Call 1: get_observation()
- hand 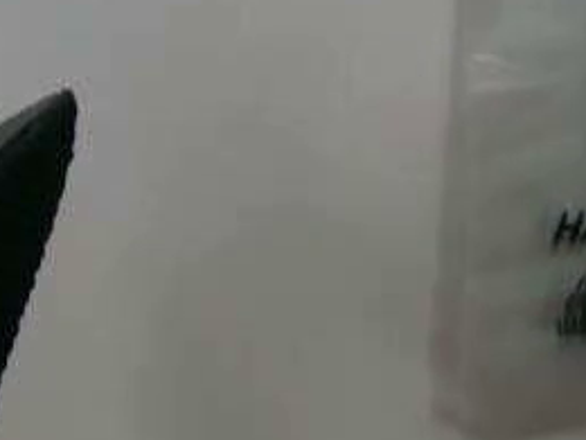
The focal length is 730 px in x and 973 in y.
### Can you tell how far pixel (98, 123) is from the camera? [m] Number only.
0.424

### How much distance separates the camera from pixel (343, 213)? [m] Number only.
0.461

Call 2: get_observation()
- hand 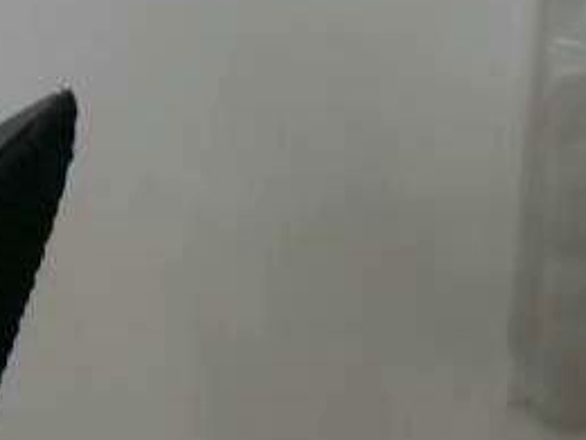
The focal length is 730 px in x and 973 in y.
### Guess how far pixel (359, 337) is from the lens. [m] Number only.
0.490

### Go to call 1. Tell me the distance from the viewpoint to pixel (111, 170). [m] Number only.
0.433

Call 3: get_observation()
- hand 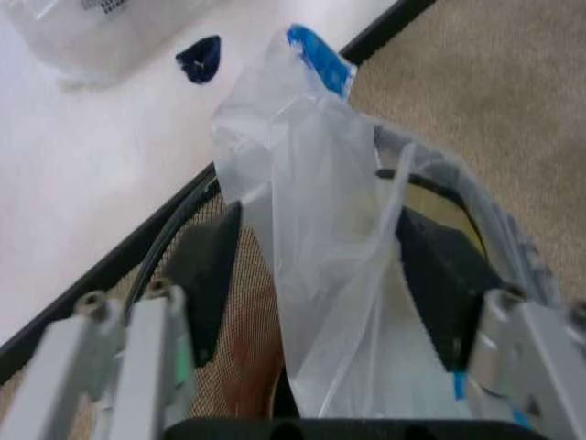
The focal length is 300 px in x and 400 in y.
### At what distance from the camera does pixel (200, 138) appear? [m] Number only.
0.487

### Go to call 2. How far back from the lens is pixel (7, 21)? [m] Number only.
0.420

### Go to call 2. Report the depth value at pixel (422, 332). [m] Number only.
0.491

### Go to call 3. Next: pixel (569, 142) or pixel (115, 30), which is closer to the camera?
pixel (115, 30)

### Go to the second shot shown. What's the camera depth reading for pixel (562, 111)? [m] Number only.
0.447

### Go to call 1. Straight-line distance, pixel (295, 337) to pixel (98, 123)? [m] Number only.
0.162

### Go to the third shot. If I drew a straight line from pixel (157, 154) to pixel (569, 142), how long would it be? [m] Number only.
0.616

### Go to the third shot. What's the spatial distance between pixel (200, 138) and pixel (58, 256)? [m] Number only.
0.254

